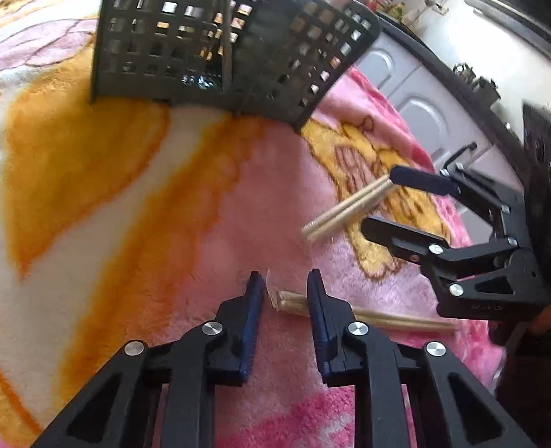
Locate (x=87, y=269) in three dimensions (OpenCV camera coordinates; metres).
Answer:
(-0.078, 0.019, 0.085)

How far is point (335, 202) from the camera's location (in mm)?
184

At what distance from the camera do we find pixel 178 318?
9.6 cm

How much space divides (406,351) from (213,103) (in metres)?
0.187

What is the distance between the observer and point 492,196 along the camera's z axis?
141mm

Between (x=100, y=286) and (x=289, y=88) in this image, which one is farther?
(x=289, y=88)

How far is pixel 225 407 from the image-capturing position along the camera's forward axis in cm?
8.4

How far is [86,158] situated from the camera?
0.105 m

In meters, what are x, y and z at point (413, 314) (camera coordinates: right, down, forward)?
(0.103, 0.068, 0.165)

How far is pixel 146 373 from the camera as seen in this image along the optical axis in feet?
0.197

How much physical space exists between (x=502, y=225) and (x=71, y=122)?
0.274 metres

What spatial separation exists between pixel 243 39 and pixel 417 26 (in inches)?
74.53

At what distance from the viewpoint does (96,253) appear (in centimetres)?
9.0

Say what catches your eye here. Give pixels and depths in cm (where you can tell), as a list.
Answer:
- black lattice utensil holder (215, 38): 12.6 cm
- microwave (532, 0)

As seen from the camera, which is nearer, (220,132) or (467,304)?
(467,304)

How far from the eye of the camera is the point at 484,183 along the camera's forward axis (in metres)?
0.154

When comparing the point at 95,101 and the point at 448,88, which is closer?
the point at 95,101

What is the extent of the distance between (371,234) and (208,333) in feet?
0.360
